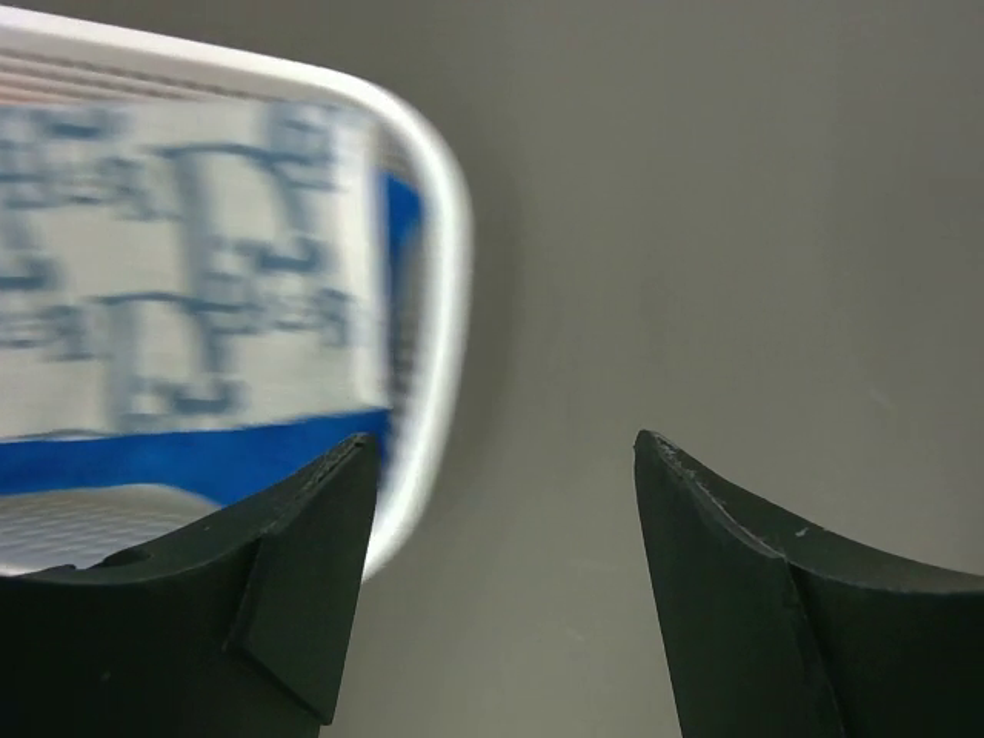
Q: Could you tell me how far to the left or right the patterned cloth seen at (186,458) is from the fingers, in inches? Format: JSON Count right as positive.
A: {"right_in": -5.8}
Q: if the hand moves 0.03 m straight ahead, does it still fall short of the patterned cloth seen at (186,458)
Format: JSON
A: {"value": true}
